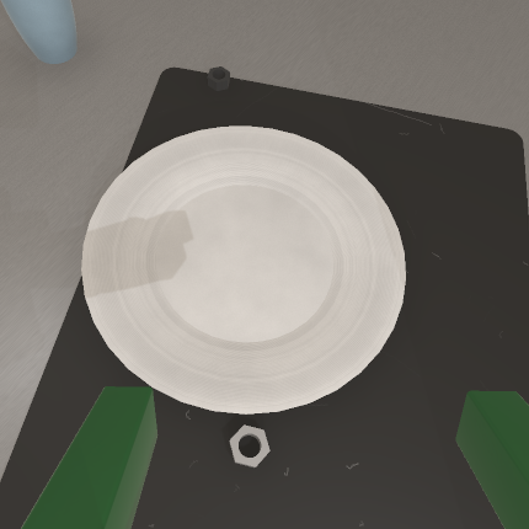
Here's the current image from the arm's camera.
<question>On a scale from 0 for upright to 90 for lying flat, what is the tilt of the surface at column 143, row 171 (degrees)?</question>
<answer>78°</answer>
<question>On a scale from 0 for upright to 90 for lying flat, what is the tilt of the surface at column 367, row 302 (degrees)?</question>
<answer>78°</answer>
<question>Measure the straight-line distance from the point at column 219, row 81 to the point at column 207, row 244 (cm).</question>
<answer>14.2 cm</answer>
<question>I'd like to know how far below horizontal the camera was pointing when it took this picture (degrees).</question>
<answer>62°</answer>
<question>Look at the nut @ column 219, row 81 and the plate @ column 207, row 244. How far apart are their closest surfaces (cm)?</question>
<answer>5.1 cm</answer>
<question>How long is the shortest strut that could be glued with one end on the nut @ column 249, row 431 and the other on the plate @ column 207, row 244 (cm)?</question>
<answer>0.7 cm</answer>
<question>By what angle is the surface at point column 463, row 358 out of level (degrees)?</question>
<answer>0°</answer>
